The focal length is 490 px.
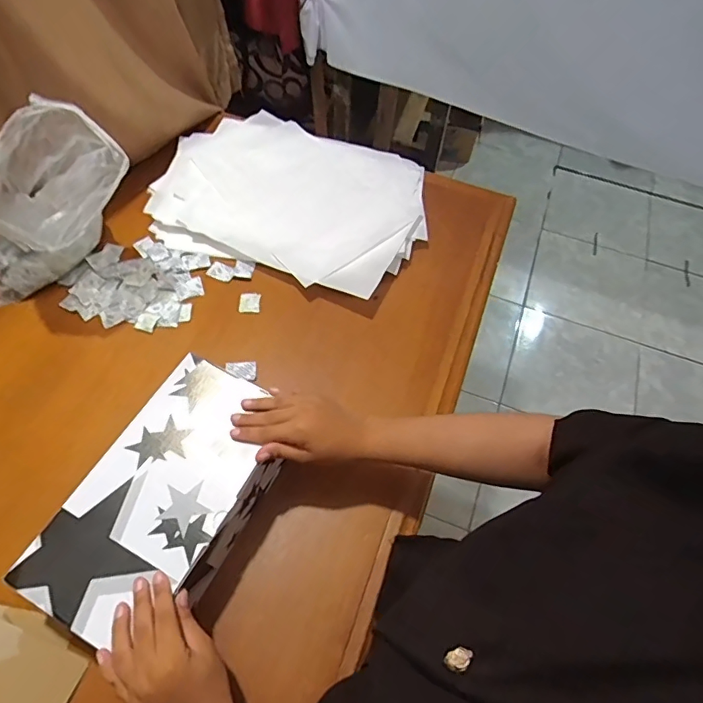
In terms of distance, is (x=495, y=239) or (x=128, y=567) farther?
(x=495, y=239)

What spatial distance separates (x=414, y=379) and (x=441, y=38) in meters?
0.713

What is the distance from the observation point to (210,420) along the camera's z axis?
0.534 metres

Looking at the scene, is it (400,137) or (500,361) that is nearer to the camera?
(500,361)

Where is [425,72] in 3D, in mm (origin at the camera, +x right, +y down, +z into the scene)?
(158, -598, 1045)

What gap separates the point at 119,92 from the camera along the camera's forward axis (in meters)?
0.715

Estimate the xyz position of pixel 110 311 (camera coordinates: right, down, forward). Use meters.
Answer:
(-0.348, -0.058, 0.705)

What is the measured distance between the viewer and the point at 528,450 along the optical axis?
454 millimetres

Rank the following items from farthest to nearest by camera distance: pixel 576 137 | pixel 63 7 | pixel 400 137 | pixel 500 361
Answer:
1. pixel 400 137
2. pixel 500 361
3. pixel 576 137
4. pixel 63 7

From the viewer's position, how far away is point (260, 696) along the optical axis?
0.499m

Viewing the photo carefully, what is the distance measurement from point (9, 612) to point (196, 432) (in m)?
0.267

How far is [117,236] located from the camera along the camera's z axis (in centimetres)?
77.3

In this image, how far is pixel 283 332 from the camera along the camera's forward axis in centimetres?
72.1

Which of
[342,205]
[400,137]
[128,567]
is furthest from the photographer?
[400,137]

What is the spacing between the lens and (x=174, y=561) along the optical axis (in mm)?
461

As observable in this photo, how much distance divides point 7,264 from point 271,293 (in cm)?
36.2

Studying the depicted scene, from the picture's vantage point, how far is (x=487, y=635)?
0.256 m

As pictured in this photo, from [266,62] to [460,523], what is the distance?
1616mm

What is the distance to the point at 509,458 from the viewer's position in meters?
0.461

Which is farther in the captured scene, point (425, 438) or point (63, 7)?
point (63, 7)

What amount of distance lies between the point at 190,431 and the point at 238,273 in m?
0.305

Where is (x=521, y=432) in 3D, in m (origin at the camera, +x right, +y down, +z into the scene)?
(0.159, 0.076, 0.457)

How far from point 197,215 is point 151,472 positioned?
425mm
